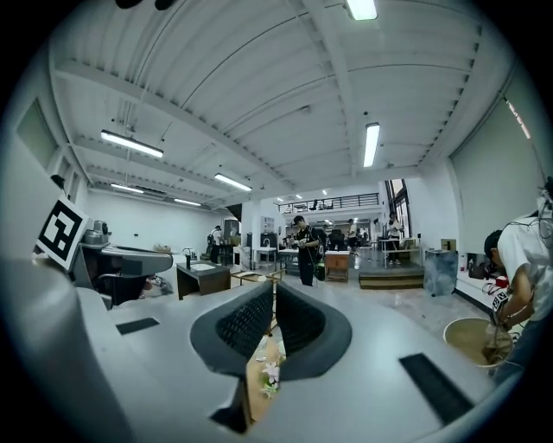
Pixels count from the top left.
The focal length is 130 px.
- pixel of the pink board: No pink board in view
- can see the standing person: Yes
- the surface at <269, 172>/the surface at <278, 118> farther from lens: The surface at <269, 172>
